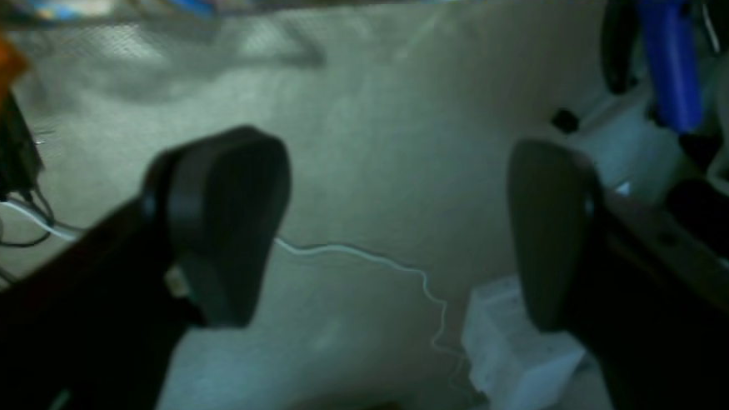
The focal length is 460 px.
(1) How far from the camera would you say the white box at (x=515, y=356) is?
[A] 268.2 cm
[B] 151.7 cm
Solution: B
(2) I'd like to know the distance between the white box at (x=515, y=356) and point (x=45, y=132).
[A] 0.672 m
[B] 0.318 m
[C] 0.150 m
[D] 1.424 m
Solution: D
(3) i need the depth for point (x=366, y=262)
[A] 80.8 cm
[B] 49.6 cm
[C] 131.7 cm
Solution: C
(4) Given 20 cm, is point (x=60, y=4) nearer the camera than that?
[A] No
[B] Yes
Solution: B
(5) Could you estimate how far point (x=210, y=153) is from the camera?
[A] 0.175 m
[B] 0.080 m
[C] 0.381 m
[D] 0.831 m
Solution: B
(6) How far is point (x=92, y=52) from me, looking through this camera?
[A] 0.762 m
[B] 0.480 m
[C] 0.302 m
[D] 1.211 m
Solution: A
